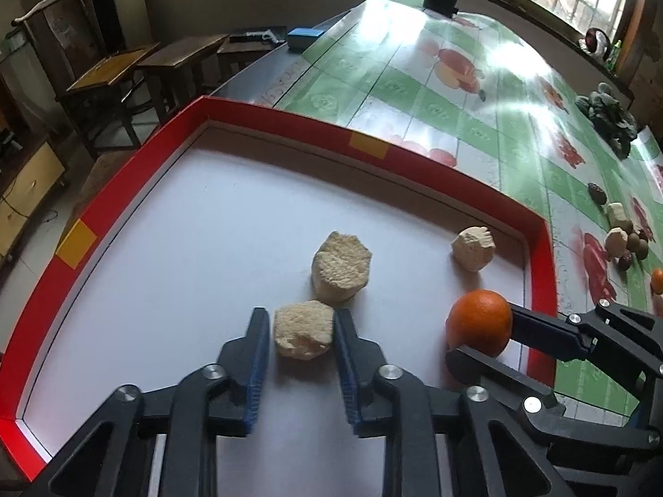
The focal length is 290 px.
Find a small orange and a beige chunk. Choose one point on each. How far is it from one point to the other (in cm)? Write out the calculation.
Small orange: at (480, 321), depth ≈ 10.4 cm
Beige chunk: at (303, 327), depth ≈ 11.2 cm
Gap in the image plane ≈ 7.5 cm
Depth gap = 11.2 - 10.4 = 0.8 cm
Total distance = √(gap in the image plane² + depth gap²) = √(7.5² + 0.8²) = 7.5 cm
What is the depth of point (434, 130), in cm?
23.0
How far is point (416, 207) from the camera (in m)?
0.173
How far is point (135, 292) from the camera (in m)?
0.138
